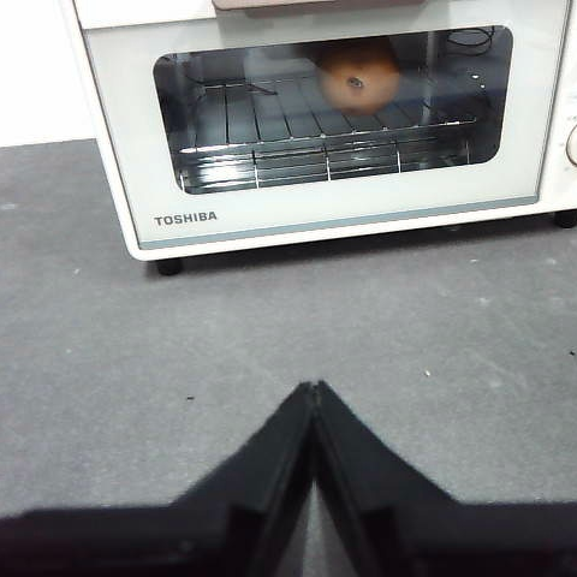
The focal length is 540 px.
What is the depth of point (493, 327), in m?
0.338
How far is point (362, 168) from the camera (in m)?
0.373
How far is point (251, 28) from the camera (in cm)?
31.3
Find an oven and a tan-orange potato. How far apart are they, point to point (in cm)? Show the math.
Oven: pixel (355, 108), depth ≈ 35.0 cm
Tan-orange potato: pixel (360, 75), depth ≈ 33.9 cm
Offset across the image ≈ 1.7 cm
Depth offset = 35.0 − 33.9 = 1.1 cm
Distance = √(offset across the image² + depth offset²) = √(1.7² + 1.1²) = 2.0 cm
